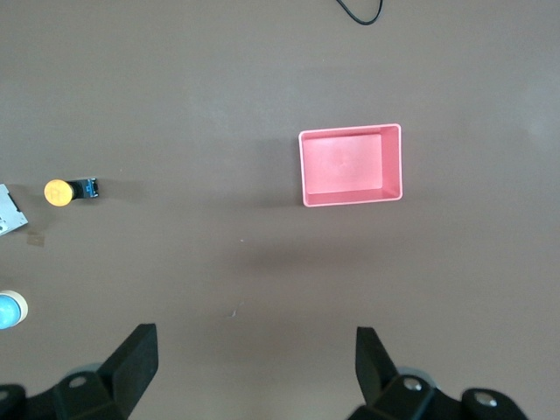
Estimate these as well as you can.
<question>Looking at this photo, what's the depth of the pink box? Reply in plain English.</question>
<answer>It's about 55.3 cm away.</answer>
<question>Estimate depth: the surface at 421,387. Reply in plain English.</question>
<answer>That's 10.3 cm.</answer>
<question>What depth would a depth sensor at the camera report for the surface at 445,240? Reply in plain English.</question>
<answer>Somewhere near 57.6 cm.</answer>
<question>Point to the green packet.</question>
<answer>I don't see a green packet.</answer>
